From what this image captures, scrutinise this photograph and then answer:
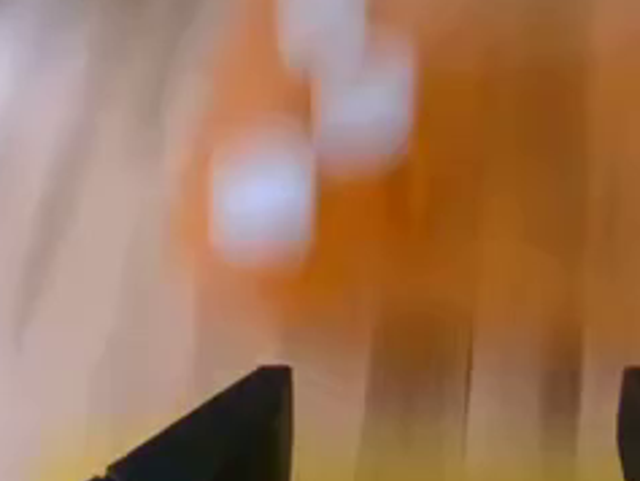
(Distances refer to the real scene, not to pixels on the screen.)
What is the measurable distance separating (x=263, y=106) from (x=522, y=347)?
0.644 feet

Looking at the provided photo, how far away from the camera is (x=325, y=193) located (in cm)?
36.6

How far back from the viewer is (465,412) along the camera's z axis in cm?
34.9

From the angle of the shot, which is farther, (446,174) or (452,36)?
(452,36)

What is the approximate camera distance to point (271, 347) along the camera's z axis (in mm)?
391

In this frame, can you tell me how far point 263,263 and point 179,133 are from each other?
5.27 inches

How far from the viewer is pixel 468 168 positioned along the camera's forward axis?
407mm

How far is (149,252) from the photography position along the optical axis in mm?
440

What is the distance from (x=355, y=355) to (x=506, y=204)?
9.7 cm

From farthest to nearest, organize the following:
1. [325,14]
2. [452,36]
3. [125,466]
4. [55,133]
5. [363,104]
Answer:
[55,133] > [452,36] > [325,14] > [363,104] > [125,466]

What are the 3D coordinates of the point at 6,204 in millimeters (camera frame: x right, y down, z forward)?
(-168, -19, 487)

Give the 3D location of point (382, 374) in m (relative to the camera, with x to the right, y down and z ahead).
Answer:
(0.027, 0.057, 0.369)

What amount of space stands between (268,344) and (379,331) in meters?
0.050

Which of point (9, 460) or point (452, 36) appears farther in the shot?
point (452, 36)

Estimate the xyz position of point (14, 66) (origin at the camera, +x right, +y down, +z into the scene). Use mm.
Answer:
(-182, -105, 544)

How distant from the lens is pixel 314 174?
346mm

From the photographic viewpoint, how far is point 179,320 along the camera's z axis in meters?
0.414

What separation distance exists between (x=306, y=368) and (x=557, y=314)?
11.0cm

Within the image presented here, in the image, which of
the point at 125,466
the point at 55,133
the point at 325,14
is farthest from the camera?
the point at 55,133

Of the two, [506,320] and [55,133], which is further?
[55,133]

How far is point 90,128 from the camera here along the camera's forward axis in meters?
0.498

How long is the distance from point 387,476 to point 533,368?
0.240ft

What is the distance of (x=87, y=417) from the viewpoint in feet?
1.321
